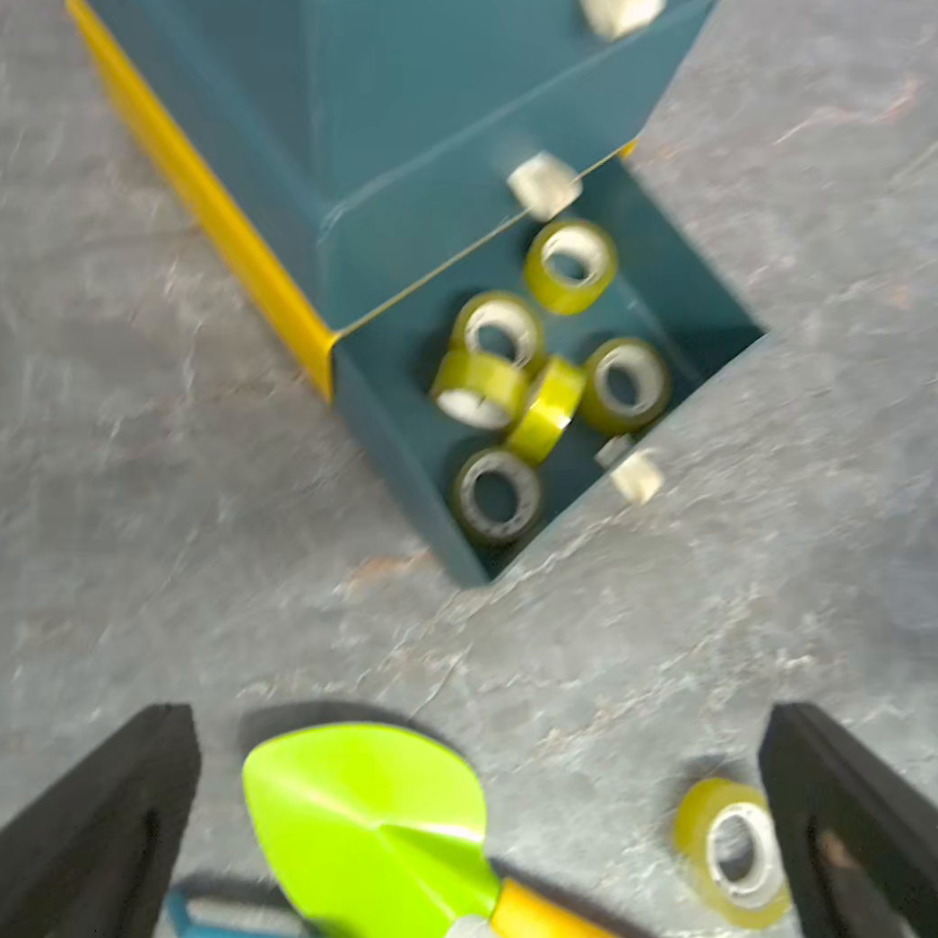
Width across the yellow-green tape roll at (571, 238), please. Report lengths in inches.
About 1.9 inches
How far is the yellow-green tape roll at (571, 238) from the bottom drawer at (667, 302) in inches?
About 2.5 inches
Depth estimate for the bottom drawer at (667, 302), please. Report lengths in inches.
About 13.4 inches
Find the depth of the yellow-green tape roll at (571, 238). Report lengths in inches.
About 13.6 inches
